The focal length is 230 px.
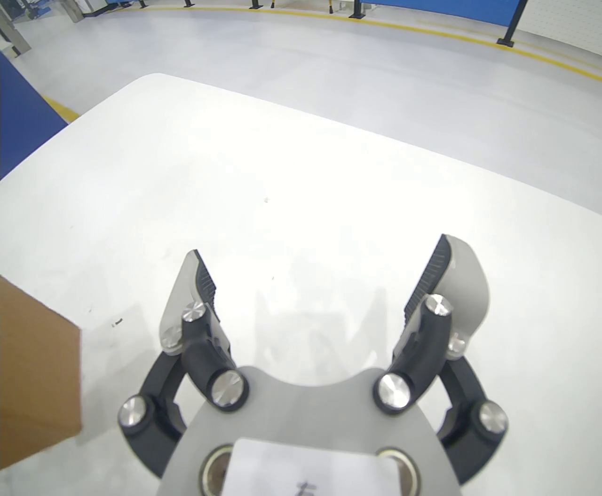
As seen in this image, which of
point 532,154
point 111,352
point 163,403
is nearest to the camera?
point 163,403

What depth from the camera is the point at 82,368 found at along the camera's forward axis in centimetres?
20.2

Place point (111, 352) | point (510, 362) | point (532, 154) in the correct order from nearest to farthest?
point (510, 362) → point (111, 352) → point (532, 154)

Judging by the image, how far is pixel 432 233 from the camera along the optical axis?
0.833 ft

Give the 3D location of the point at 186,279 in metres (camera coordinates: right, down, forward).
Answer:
(-0.051, 0.018, 0.093)

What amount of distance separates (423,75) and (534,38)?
1248 mm

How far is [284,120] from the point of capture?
376 mm

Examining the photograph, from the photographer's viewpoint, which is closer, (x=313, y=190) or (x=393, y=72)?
(x=313, y=190)

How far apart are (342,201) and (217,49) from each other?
2.92 m

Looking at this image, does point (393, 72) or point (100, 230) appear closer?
point (100, 230)

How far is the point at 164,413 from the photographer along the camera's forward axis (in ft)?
0.21

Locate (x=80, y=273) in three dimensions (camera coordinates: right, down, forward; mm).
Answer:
(-281, 44, 254)

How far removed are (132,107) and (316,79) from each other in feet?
5.56

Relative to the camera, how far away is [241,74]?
75.12 inches

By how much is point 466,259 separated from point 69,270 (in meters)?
0.40

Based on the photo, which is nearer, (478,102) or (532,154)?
(532,154)

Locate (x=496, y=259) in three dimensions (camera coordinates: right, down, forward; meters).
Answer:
(0.198, 0.023, 0.234)

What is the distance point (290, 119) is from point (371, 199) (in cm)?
21.0

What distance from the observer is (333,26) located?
229.1 cm

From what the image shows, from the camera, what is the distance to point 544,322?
0.656ft

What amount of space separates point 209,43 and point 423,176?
10.295 feet

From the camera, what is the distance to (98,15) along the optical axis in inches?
143.48

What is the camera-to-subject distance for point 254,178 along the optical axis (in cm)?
31.2
